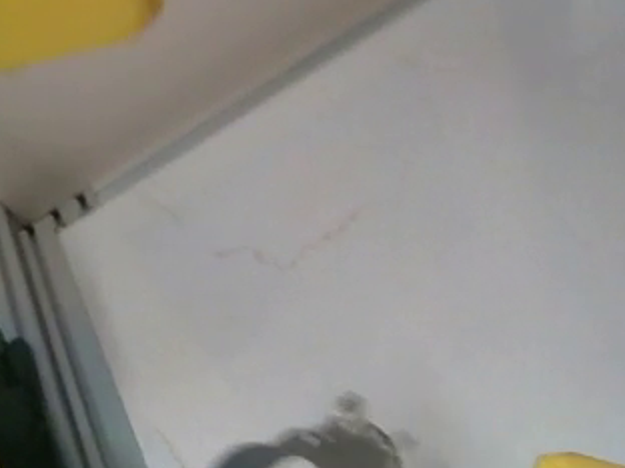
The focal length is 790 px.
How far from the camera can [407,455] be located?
0.463 metres

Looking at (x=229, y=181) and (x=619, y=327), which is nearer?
(x=619, y=327)

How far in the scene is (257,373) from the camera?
1.761 feet

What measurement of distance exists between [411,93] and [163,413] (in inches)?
13.44

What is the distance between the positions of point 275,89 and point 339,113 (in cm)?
10.0

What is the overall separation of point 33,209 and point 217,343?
351 millimetres

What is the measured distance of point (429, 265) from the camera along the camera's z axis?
1.807 ft

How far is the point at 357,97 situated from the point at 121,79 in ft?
0.813

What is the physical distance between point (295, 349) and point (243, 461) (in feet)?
0.279

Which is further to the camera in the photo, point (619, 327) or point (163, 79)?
point (163, 79)

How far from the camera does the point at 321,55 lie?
78.7 cm

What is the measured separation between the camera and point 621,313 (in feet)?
1.571

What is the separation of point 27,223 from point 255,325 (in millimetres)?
365

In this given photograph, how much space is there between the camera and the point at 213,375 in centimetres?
54.9

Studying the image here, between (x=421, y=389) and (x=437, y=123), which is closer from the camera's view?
(x=421, y=389)

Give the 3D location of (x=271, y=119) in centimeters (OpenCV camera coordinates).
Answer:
(-3.9, -10.7, 73.0)

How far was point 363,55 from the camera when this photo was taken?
2.454ft

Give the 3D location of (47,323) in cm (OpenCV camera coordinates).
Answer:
(-22.2, 7.5, 64.5)

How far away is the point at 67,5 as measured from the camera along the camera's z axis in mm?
131

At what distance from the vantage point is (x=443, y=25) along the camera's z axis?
0.736 meters

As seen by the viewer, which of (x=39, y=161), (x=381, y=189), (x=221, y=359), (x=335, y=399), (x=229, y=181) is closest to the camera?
(x=335, y=399)

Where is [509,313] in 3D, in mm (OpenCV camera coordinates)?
(122, 49, 504)

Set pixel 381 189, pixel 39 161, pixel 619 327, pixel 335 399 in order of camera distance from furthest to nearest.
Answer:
pixel 39 161 → pixel 381 189 → pixel 335 399 → pixel 619 327
